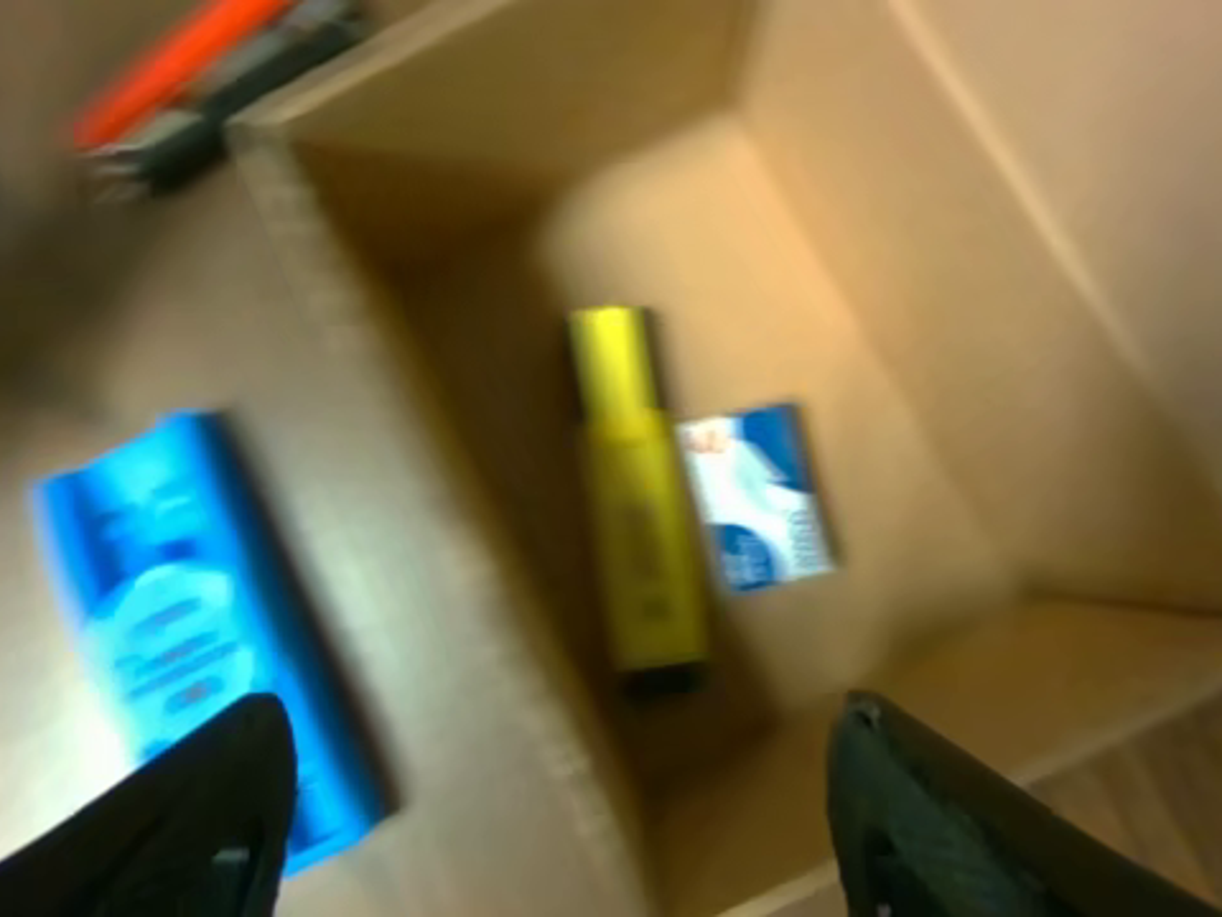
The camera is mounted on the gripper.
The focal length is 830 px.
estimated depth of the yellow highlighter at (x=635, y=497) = 24.2 cm
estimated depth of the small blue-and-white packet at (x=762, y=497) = 23.8 cm
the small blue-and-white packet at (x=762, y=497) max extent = 5.0 cm
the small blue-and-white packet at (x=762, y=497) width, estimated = 3.2 cm
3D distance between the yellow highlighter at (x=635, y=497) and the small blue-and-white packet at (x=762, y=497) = 3.7 cm
